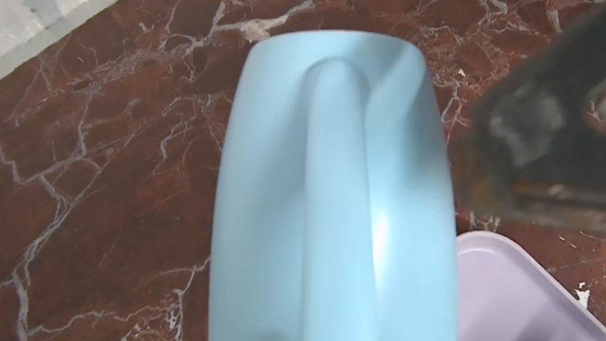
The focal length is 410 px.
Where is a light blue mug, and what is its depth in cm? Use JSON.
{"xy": [332, 287], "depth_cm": 7.0}
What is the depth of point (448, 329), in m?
0.120
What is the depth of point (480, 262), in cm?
26.1
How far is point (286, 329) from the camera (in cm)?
10.1
